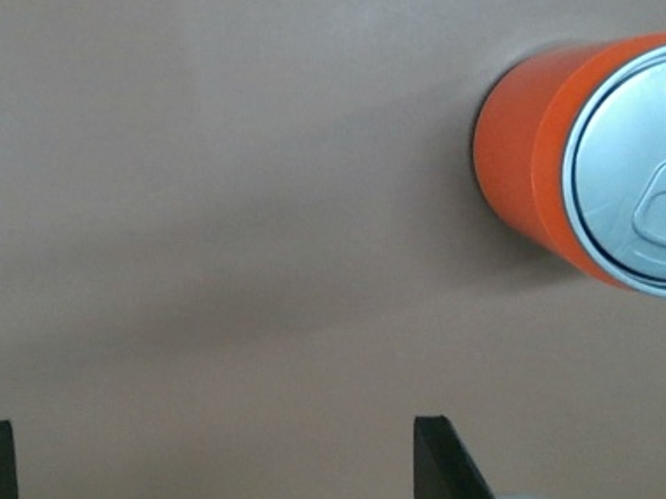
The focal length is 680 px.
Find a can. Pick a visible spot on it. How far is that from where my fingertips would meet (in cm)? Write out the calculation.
Where the fingertips would meet: at (215, 428), depth ≈ 16.4 cm
Can: at (651, 156), depth ≈ 42.1 cm
Forward = object depth - fingertip depth = 42.1 - 16.4 = 25.7 cm
Right of the fingertips ≈ 25.5 cm
Down from the fingertips ≈ -7.5 cm
Total distance = √(forward² + right² + down²) = √(25.7² + 25.5² + (-7.5)²) = 37.0 cm
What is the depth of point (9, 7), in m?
0.641
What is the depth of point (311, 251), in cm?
65.5
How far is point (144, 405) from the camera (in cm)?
69.1
